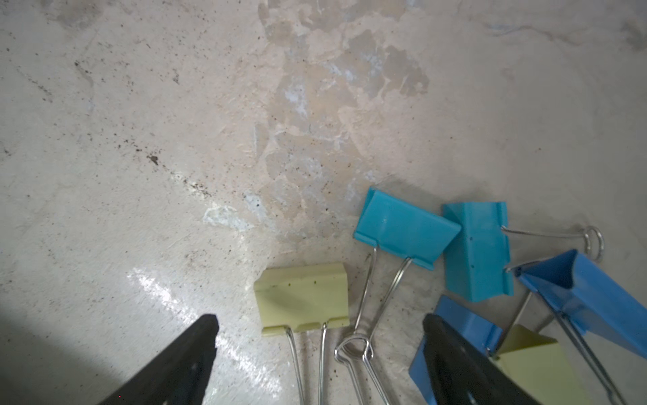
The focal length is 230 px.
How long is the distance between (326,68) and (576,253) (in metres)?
0.176

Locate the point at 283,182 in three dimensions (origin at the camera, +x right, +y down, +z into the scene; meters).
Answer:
(-0.023, -0.012, 0.149)

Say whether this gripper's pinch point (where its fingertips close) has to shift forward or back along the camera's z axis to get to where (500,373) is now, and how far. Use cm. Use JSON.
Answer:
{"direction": "back", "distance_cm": 3.0}

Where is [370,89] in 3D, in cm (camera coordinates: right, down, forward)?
(3.4, -7.0, 15.3)

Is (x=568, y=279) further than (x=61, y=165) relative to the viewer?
No

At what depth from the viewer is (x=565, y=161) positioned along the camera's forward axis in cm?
15.0

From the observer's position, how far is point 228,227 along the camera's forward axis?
0.147 metres

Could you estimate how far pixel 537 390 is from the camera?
11.8 centimetres

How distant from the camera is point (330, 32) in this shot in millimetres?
156

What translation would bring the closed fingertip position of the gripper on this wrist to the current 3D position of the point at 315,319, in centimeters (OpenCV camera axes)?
(-0.3, 1.2, 3.4)

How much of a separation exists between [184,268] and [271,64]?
13.7cm

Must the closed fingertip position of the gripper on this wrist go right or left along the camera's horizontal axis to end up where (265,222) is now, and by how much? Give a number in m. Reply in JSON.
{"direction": "left", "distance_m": 0.036}

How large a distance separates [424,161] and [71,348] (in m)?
0.249

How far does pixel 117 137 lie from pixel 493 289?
0.248m

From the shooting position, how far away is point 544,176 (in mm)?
150

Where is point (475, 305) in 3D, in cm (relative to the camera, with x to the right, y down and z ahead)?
(9.9, 6.2, 14.5)

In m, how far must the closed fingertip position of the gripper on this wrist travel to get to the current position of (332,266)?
0.044

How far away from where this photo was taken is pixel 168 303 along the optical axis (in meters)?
0.143

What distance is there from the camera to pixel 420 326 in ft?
0.472

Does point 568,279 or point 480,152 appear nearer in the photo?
point 568,279

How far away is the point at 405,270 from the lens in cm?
14.5

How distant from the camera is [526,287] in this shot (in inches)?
5.73

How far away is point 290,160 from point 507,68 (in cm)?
15.9

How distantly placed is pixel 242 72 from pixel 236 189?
0.074 m
